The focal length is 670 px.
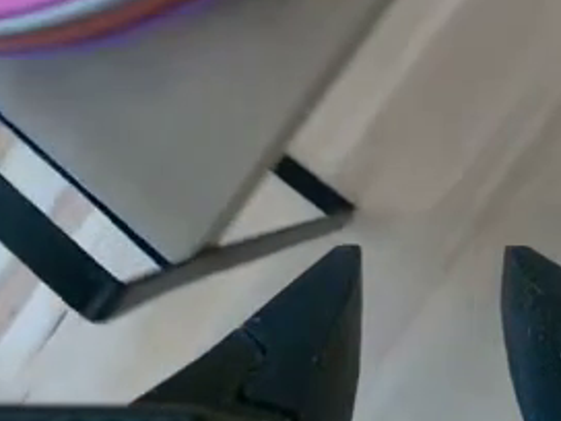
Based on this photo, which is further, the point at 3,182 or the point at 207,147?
the point at 207,147

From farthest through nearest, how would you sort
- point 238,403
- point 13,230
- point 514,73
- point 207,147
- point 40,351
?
point 40,351 > point 514,73 > point 207,147 > point 13,230 > point 238,403

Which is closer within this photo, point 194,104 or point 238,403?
point 238,403

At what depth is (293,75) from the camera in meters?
0.160

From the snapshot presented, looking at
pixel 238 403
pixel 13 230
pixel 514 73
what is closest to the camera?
pixel 238 403

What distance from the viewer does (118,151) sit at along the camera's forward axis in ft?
0.573

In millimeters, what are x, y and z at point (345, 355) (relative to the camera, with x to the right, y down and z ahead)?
(8, 18, 84)

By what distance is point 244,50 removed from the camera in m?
0.163

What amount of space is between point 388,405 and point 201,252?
0.166m

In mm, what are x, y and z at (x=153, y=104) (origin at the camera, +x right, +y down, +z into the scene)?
(-31, -27, 171)

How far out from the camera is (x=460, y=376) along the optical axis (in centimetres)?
29.0

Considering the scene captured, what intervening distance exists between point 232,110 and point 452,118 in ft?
0.504

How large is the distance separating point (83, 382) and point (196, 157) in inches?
8.75

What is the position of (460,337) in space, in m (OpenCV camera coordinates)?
(0.080, 0.056, 0.290)

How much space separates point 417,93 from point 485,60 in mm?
34

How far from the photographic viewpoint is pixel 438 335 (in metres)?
0.293

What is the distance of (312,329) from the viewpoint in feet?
0.250

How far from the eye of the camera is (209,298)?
33.0 centimetres

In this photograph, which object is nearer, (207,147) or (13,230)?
(13,230)

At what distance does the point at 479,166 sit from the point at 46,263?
20.8 centimetres

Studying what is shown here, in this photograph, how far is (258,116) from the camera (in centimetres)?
16.3

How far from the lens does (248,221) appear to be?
0.322m
